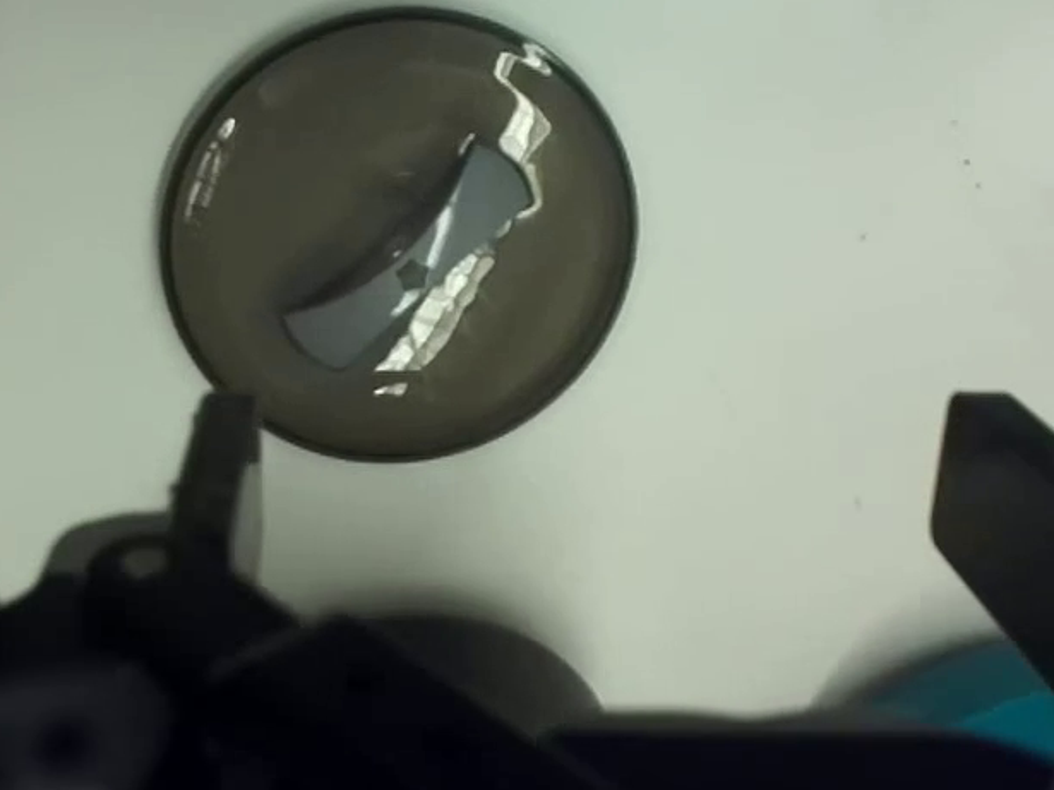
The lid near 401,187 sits twenty-nine centimetres from the camera.
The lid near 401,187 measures eleven centimetres across.
